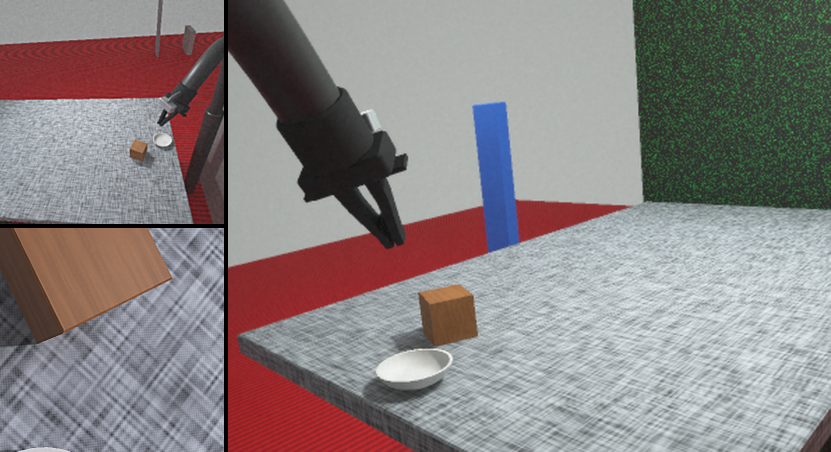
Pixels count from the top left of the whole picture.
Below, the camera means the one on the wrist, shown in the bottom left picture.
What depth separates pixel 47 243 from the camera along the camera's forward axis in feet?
0.70

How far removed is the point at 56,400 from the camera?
26.6 cm

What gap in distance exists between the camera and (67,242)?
0.21 metres

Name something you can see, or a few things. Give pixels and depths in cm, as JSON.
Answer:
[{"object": "block", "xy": [76, 254], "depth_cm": 21.6}]

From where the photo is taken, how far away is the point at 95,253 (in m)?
0.22

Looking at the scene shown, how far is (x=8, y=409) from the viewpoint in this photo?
25.7 cm
